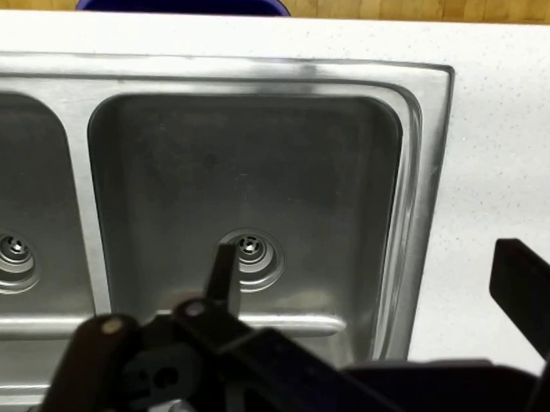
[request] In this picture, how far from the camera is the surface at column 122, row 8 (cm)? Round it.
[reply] 83
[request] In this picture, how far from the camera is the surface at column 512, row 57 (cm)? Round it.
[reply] 51
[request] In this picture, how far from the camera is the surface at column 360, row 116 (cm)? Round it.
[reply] 63
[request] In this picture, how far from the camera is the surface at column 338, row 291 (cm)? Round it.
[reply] 76
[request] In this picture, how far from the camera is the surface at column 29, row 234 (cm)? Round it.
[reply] 70
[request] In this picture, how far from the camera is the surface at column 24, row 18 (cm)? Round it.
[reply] 48
